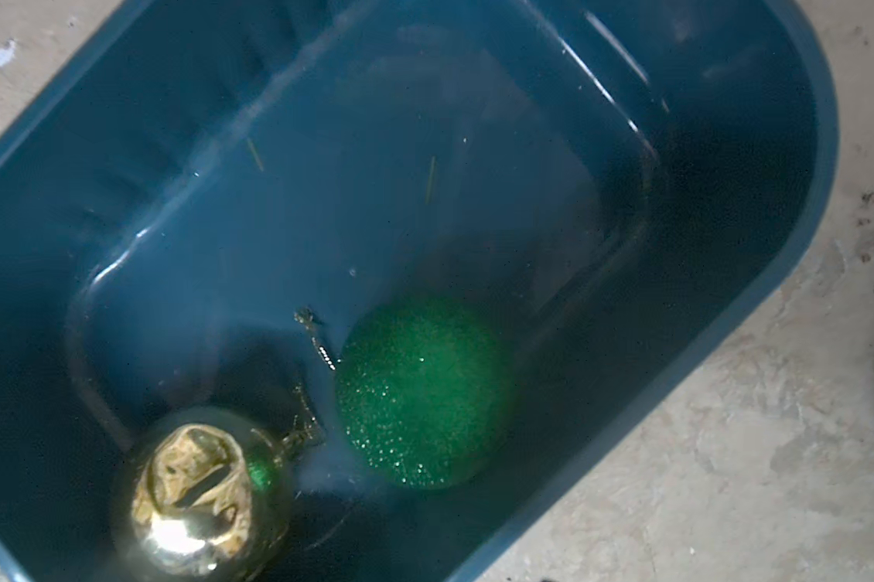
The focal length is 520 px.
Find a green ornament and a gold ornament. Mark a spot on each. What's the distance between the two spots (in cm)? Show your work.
Green ornament: at (424, 393), depth ≈ 14.7 cm
Gold ornament: at (201, 501), depth ≈ 15.3 cm
Difference across the image ≈ 7.1 cm
Depth difference = 15.3 − 14.7 = 0.6 cm
Straight-line distance = √(difference across the image² + depth difference²) = √(7.1² + 0.6²) = 7.1 cm
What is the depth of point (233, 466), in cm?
15.7
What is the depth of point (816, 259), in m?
0.19
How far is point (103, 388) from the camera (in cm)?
20.1
